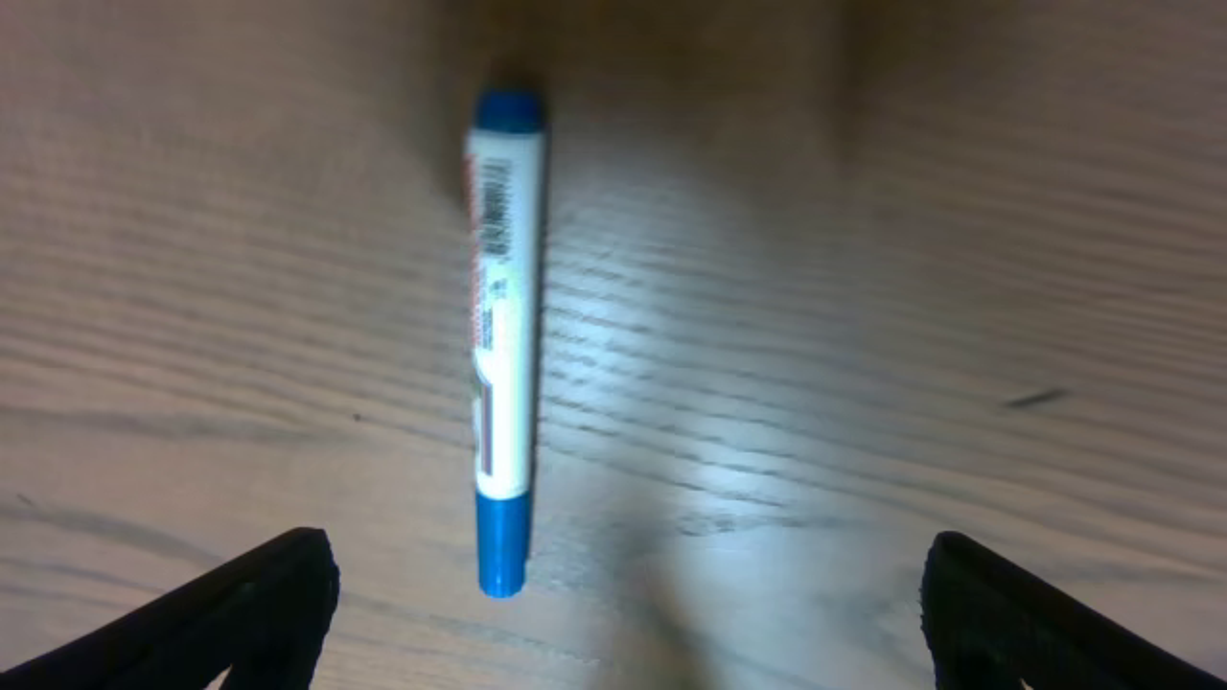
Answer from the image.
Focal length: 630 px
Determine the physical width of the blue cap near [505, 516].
1.4cm
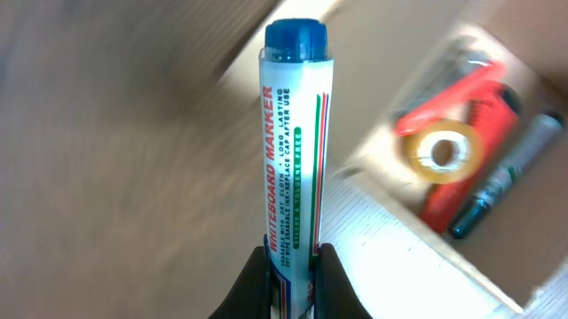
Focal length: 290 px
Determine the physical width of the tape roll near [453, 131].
6.1cm
